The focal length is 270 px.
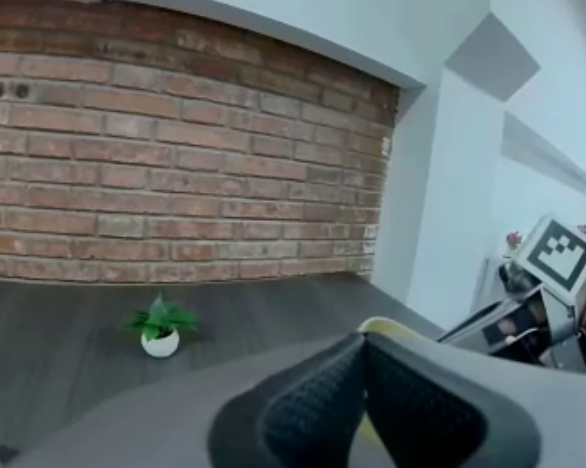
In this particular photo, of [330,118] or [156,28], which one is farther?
[330,118]

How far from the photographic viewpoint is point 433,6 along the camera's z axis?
62.4 cm

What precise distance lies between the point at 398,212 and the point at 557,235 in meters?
0.69

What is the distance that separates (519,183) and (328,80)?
1.44 m

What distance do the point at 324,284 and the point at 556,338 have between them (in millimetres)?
676

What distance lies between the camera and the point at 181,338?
520mm

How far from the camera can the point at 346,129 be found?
0.80 metres

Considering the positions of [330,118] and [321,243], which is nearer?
[330,118]

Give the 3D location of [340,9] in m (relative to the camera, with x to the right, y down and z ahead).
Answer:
(0.095, -0.564, 0.547)

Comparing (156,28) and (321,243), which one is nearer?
(156,28)

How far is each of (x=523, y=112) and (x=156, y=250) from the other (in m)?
1.55

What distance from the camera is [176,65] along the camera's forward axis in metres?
0.59

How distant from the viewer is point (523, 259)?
0.19 meters

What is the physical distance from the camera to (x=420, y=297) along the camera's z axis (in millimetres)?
838

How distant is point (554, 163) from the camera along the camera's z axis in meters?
1.43

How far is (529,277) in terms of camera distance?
0.641ft

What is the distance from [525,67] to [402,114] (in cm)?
49.4

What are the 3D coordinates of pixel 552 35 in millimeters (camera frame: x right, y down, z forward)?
(1542, -1217, 918)

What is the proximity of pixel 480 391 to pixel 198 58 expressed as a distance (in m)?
0.78

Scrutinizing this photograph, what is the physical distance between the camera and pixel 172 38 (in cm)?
56.4

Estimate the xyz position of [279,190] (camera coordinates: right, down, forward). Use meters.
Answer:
(-0.040, -0.122, 0.775)
